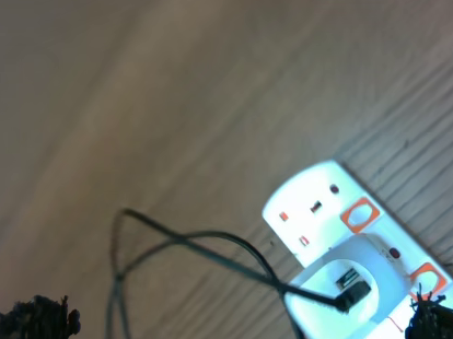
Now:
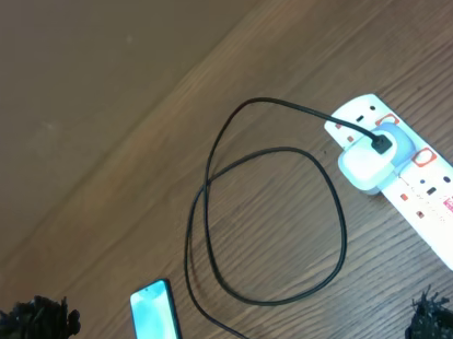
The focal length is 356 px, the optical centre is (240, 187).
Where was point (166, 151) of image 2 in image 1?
[68, 223]
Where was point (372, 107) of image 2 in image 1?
[334, 188]
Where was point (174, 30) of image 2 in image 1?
[31, 59]
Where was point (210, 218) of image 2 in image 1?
[133, 327]
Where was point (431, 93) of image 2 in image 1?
[428, 153]
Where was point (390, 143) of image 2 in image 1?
[367, 289]
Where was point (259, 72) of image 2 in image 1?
[169, 108]
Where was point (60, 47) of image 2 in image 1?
out of view
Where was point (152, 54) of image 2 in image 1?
[11, 97]
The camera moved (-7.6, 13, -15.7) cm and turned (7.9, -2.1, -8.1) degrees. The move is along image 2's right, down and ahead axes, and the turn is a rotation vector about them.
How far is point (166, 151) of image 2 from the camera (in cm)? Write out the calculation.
Same point in image 1: (68, 223)
Lens distortion: small
Without the rotation = (68, 223) rotated by (-7.9, 2.1, 8.1) degrees = (74, 248)
Shift in y = 248 − 151 = 97 px
Pixels from centre = 248 − 187 = 61 px
Depth = (focal length × move down − pixels from centre × move ahead) ÷ shift = (356 × 13 − 61 × (-15.7)) ÷ 97 = (4628 − (-957.7)) ÷ 97 = 5585.7 ÷ 97 = 57.6 cm
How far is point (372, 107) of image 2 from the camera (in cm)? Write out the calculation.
Same point in image 1: (334, 188)
Lens distortion: small
Without the rotation = (334, 188) rotated by (-7.9, 2.1, 8.1) degrees = (345, 252)
Shift in y = 252 − 107 = 145 px
Pixels from centre = 252 − 187 = 65 px
Depth = (focal length × move down − pixels from centre × move ahead) ÷ shift = (356 × 13 − 65 × (-15.7)) ÷ 145 = (4628 − (-1020.5)) ÷ 145 = 5648.5 ÷ 145 = 39.0 cm
